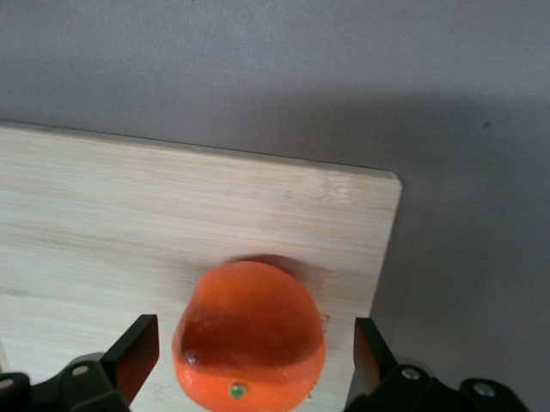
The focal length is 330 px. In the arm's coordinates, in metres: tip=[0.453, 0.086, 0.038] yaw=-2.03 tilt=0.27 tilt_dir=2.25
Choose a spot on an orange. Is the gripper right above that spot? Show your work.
Orange: pixel (250, 339)
Where the gripper would land: (256, 335)
Offset right in the picture ≈ 0.002 m
Offset up in the picture ≈ 0.017 m
Picture right, in the arm's axes = (cos(yaw), sin(yaw)) = (cos(-2.03), sin(-2.03)) = (-0.443, -0.896)
Picture up, in the arm's axes = (-sin(yaw), cos(yaw)) = (0.896, -0.443)
Move = offset right * picture right + offset up * picture up = 0.002 * (-0.443, -0.896) + 0.017 * (0.896, -0.443) = (0.014, -0.009) m
Goal = tip + move = (0.453, 0.086) + (0.014, -0.009) = (0.467, 0.077) m
Length of the move = sqrt(0.014^2 + (-0.009)^2) = 0.017 m
Lined up (within 0.02 m)? 0.017 < 0.02, so yes
